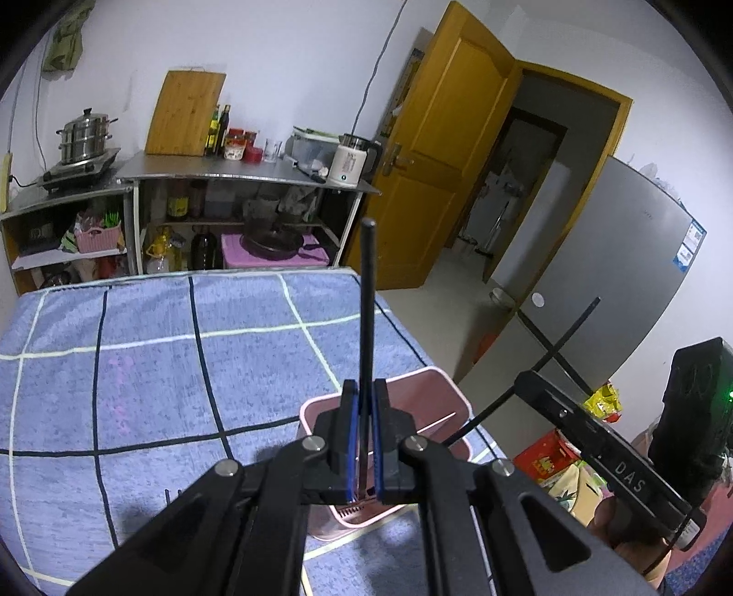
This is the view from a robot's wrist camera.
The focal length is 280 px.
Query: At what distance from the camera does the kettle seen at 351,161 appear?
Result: Roughly 1.103m.
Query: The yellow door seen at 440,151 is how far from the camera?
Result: Roughly 1.390m.
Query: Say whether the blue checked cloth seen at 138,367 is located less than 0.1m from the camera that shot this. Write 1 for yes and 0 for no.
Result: 0
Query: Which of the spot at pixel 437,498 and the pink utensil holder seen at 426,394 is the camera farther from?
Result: The pink utensil holder seen at 426,394.
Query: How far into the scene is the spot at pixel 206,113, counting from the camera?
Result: Roughly 0.906m.
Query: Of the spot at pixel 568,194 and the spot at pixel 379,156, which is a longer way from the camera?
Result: The spot at pixel 568,194.
